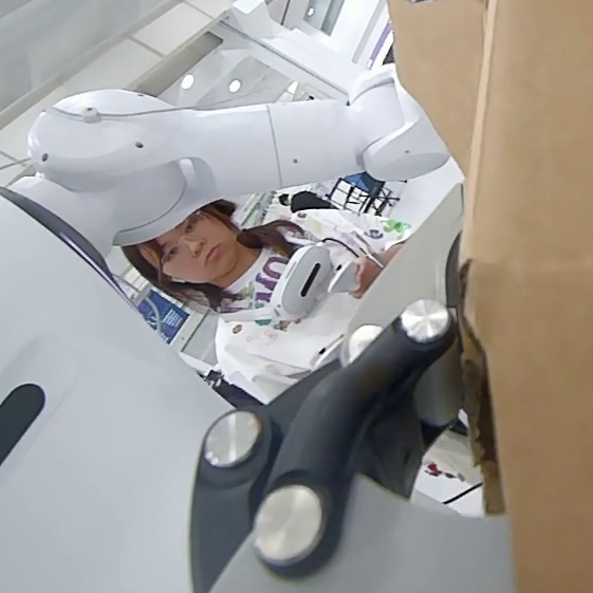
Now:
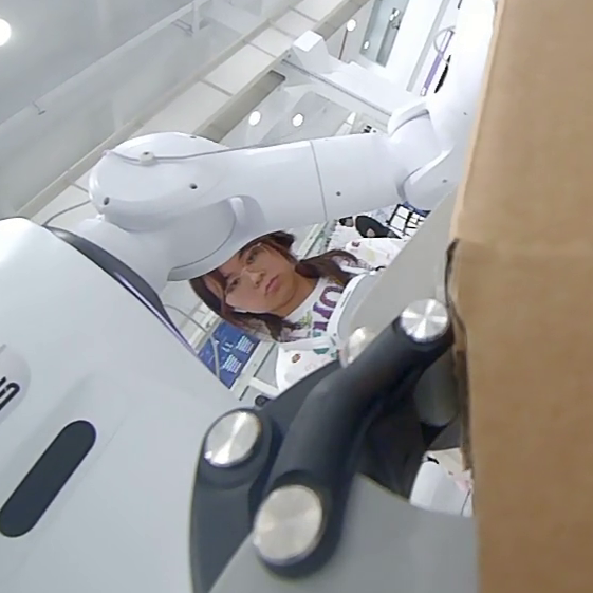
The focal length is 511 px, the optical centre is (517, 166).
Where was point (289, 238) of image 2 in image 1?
[230, 207]
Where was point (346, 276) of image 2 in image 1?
[291, 247]
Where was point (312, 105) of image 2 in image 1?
[251, 71]
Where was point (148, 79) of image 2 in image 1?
[70, 34]
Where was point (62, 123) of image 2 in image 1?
out of view
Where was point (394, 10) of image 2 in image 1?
out of view
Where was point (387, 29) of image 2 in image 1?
out of view
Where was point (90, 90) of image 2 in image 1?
[5, 42]
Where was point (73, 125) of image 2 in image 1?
out of view
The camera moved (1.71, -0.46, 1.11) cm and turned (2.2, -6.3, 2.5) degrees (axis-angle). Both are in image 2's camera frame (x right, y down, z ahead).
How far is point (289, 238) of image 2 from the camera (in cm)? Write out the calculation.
In image 1: (230, 207)
Lens distortion: too large to triangulate
Depth by eye ≈ 105.3 cm
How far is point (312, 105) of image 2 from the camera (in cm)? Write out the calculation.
In image 1: (251, 71)
Lens distortion: small
Corrected for the turn = (251, 71) rotated by (-2.2, 6.3, -2.5) degrees = (317, 105)
Parallax in x = 317 - 312 = 5 px, too small to triangulate
Depth by eye ≈ 565.3 cm
